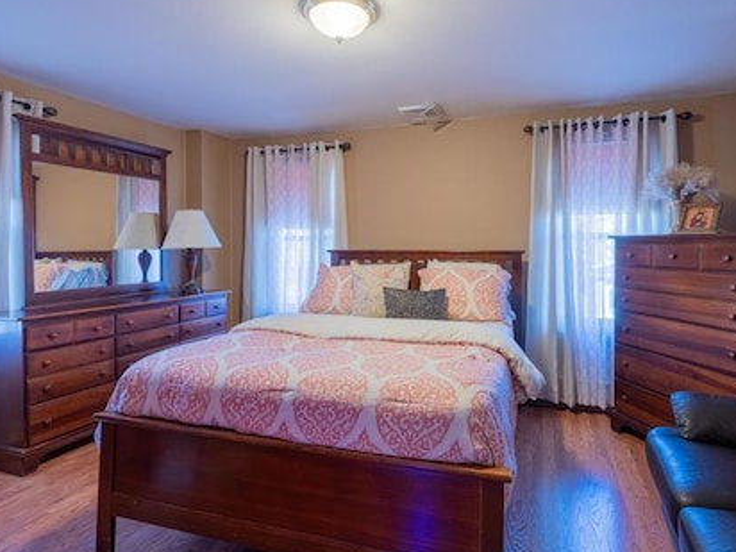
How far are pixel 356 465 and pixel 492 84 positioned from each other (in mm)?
2492

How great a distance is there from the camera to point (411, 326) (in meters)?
2.59

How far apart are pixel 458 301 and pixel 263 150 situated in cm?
247

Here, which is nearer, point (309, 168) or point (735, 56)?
point (735, 56)

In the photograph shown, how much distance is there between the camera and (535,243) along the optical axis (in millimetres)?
3498

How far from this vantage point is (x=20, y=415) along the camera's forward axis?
2.75m

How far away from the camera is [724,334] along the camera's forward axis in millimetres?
2269

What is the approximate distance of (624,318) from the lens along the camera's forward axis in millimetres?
2942

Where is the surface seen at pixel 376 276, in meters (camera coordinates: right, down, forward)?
(0.07, -0.01, 3.32)

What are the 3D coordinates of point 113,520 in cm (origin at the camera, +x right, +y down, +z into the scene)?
(-102, 98, 200)

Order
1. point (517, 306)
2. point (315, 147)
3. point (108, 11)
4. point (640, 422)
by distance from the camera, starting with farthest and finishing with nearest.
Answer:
point (315, 147), point (517, 306), point (640, 422), point (108, 11)

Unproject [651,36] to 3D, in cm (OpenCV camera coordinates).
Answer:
(146, -123, 218)

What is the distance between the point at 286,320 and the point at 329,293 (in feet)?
1.84

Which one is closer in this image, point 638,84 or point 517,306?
point 638,84

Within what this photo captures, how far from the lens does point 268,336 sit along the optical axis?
2.46m

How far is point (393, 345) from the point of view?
7.36 feet

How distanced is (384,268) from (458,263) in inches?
22.2

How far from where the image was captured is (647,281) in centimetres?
274

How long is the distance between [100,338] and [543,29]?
125 inches

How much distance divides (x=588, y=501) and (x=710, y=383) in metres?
0.94

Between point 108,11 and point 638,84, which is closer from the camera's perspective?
point 108,11

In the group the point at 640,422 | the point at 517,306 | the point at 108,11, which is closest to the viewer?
the point at 108,11

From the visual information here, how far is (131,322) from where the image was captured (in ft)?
10.9
